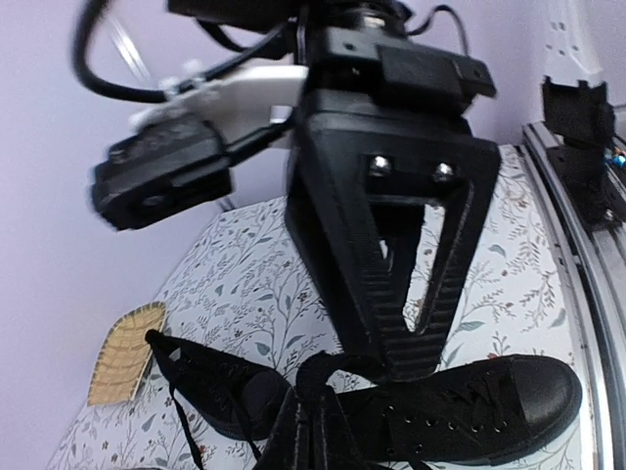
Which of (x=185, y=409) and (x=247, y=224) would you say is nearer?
(x=185, y=409)

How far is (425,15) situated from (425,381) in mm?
546

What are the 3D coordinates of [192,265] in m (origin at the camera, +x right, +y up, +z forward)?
(-0.254, -0.076, 0.685)

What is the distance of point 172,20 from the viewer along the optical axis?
0.584 metres

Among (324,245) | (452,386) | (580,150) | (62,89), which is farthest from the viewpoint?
(62,89)

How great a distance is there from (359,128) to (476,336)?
272 mm

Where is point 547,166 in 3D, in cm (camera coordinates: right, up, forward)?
(35.8, 9.6, 41.1)

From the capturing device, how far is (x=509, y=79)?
484 mm

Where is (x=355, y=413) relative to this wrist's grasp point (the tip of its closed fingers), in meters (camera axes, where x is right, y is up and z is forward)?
(0.034, -0.087, 0.132)

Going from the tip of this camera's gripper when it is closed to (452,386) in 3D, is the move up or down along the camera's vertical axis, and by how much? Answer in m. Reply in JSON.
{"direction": "down", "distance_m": 0.067}

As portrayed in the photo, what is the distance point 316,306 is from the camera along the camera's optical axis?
0.423 m

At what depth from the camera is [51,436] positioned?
38.6 centimetres

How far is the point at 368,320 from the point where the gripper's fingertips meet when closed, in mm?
30

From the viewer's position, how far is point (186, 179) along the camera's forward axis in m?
0.115

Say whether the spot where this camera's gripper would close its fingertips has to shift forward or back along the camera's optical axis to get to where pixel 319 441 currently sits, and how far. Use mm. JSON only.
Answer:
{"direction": "back", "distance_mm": 28}

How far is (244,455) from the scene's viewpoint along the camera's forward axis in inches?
11.29

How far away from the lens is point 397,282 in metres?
0.154

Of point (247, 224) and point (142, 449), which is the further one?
point (247, 224)

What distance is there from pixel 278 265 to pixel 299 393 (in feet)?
1.489

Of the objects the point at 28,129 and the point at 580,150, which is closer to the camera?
the point at 580,150

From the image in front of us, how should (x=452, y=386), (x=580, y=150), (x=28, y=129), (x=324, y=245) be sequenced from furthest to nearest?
1. (x=28, y=129)
2. (x=580, y=150)
3. (x=452, y=386)
4. (x=324, y=245)

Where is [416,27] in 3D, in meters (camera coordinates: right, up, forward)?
(0.183, 0.349, 0.483)

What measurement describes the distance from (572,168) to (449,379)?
0.339m

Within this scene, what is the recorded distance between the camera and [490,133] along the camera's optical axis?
56.0 cm

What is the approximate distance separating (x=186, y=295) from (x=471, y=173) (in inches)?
23.33

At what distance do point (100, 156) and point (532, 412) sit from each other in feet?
2.540

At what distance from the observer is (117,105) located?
0.632 m
